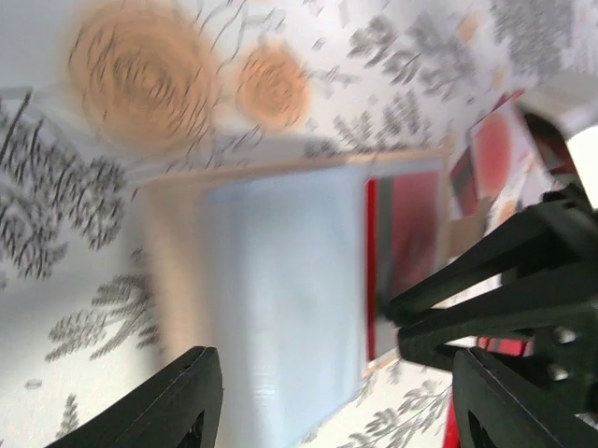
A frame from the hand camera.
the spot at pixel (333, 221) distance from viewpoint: 16.1 cm
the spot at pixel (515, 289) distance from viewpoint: 15.1 cm
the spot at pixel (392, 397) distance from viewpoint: 21.0 cm
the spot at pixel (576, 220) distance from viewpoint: 16.6 cm
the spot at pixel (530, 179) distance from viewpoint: 29.7 cm
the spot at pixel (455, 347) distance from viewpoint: 17.1 cm
